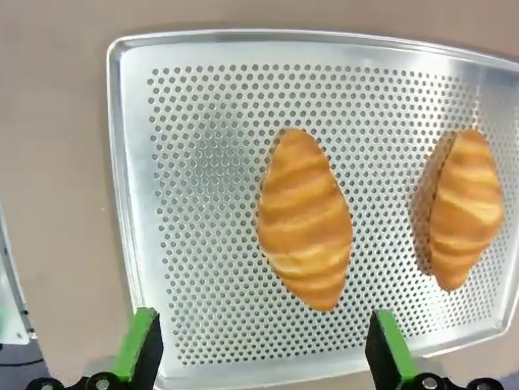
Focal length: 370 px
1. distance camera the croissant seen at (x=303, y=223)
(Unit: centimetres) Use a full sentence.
The distance between the lens and the croissant seen at (x=303, y=223) is 25.1 centimetres.
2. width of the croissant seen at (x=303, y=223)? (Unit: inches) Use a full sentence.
The width of the croissant seen at (x=303, y=223) is 2.6 inches.
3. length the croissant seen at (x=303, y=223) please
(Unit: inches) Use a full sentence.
Judging from the image, the croissant seen at (x=303, y=223) is about 5.1 inches long.
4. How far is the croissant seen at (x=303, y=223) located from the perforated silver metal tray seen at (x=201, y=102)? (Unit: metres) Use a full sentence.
The segment joining the croissant seen at (x=303, y=223) and the perforated silver metal tray seen at (x=201, y=102) has a length of 0.115 metres.
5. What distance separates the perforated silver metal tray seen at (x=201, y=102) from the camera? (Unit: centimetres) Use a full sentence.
The camera is separated from the perforated silver metal tray seen at (x=201, y=102) by 26.1 centimetres.
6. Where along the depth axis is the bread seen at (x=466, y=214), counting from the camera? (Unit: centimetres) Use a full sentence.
In this image, the depth of the bread seen at (x=466, y=214) is roughly 27.0 centimetres.
